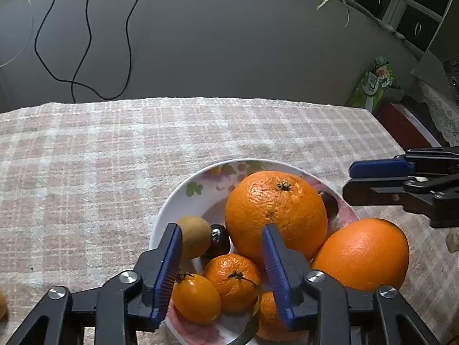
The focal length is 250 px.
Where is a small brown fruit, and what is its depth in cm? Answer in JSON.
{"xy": [197, 230], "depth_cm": 14.0}
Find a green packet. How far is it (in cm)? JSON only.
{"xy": [368, 96], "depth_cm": 79.4}
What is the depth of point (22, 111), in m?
0.226
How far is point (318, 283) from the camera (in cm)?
7.2
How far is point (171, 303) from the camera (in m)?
0.120
